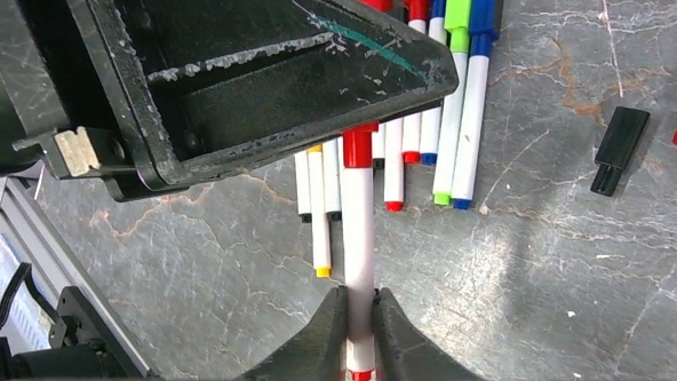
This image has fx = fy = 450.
How far is it, along the gripper's heading, from the fingertips to the white-barrelled pen seen at (363, 251)? Answer: 0.6 cm
Need the left-right offset of the white-barrelled pen seen at (363, 251) wrt the fingertips. Answer: Right 0.1 cm
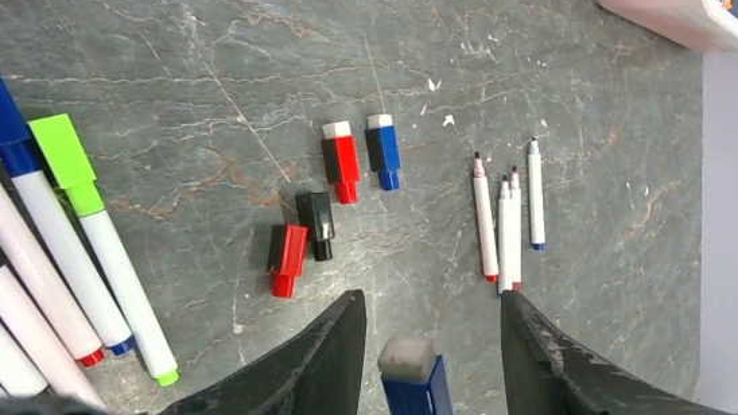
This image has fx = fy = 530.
How far is it, along the gripper's heading, from the fingertips to the green cap seen at (63, 159)? Answer: 5.2 cm
Need the left-right offset of the blue cap seen at (416, 404) wrt the fingertips. Answer: Left 0.3 cm
